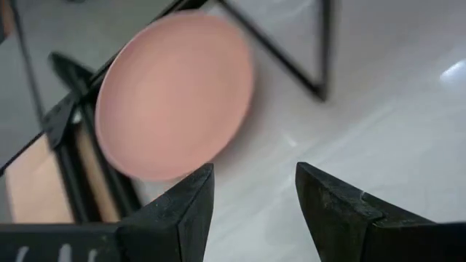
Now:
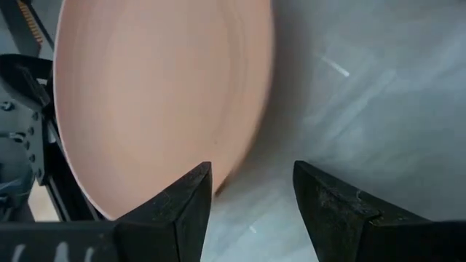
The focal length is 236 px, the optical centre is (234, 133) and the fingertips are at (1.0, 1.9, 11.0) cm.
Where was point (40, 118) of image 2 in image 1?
[72, 104]
